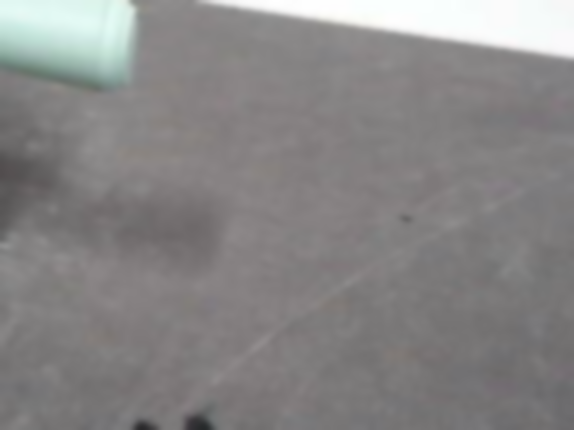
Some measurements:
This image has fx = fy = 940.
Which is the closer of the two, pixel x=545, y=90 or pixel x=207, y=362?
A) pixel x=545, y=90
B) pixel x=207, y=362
B) pixel x=207, y=362
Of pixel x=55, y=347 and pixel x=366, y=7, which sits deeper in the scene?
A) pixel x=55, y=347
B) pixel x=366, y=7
B) pixel x=366, y=7
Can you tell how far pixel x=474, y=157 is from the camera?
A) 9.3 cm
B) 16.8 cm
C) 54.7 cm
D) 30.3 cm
C) 54.7 cm
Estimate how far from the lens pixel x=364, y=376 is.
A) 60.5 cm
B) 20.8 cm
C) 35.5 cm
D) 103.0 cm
C) 35.5 cm
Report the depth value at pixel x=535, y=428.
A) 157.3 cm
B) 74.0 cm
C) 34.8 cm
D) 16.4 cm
C) 34.8 cm
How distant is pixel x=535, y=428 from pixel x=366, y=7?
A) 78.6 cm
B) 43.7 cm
B) 43.7 cm
